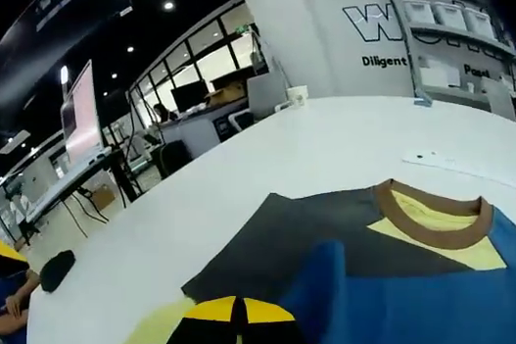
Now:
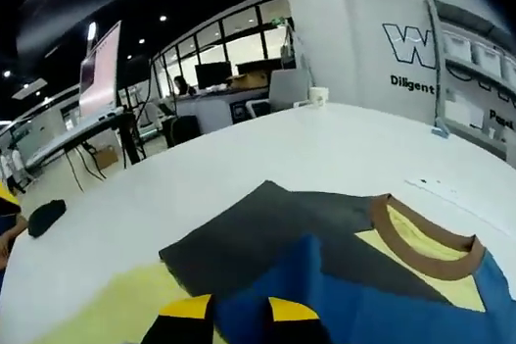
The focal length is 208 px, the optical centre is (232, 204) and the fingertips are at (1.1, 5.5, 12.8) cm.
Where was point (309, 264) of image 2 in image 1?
[334, 270]
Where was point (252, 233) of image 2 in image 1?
[267, 251]
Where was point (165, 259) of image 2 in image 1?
[189, 293]
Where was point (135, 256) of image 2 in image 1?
[157, 293]
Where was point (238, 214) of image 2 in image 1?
[249, 234]
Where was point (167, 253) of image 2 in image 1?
[190, 287]
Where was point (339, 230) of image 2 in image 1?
[349, 227]
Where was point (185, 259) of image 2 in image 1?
[209, 290]
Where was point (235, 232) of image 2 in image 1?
[251, 254]
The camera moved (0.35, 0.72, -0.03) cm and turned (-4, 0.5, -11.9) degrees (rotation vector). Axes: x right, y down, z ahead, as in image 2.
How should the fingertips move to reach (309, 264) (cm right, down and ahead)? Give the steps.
In image 1: (334, 270)
Lens distortion: too large to triangulate
Depth ~ 13.3 cm
Right of the camera ~ 5.3 cm
Down from the camera ~ 4.2 cm
Offset = (right, down, depth) - fingertips = (5.3, 4.2, 13.3) - (1.1, 5.5, 12.8) = (4.2, -1.3, 0.5) cm
Between the fingers? maybe
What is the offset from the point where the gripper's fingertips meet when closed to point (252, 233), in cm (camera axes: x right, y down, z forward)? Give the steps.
In image 1: (267, 251)
Lens distortion: small
With the camera's turn undone = (267, 251) rotated by (4, -0.5, 11.9) degrees = (256, 242)
Disparity in y = 242 - 233 = 9 px, too small to triangulate
Depth ~ 17.2 cm
Right of the camera = (x - centre x) * depth / focal length = (252 - 232) * 17.2 / 208 = 1.7 cm
Down from the camera = (y - centre y) * depth / focal length = (233 - 204) * 17.2 / 208 = 2.4 cm
Offset = (right, down, depth) - fingertips = (1.7, 2.4, 17.2) - (1.1, 5.5, 12.8) = (0.6, -3.1, 4.4) cm
Between the fingers? no
